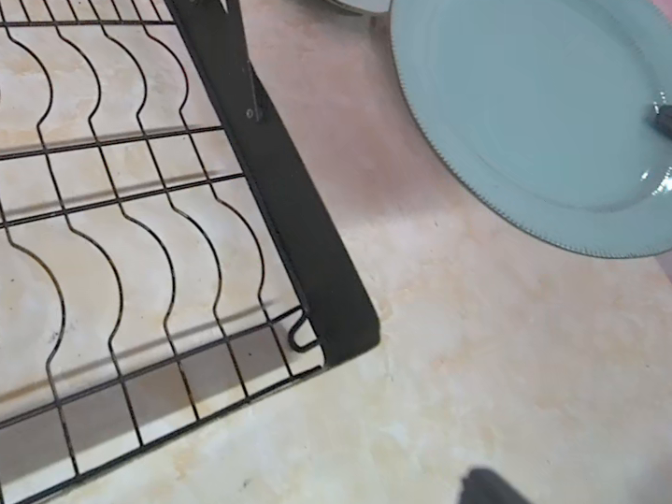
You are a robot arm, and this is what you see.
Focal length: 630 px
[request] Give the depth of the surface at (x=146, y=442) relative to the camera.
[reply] From the lens, the surface at (x=146, y=442) is about 33.4 cm away.
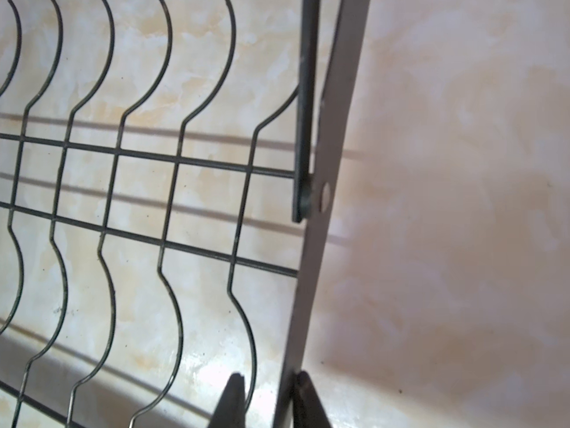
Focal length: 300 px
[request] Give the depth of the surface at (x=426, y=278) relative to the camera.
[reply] From the lens, the surface at (x=426, y=278) is about 12.5 cm away.
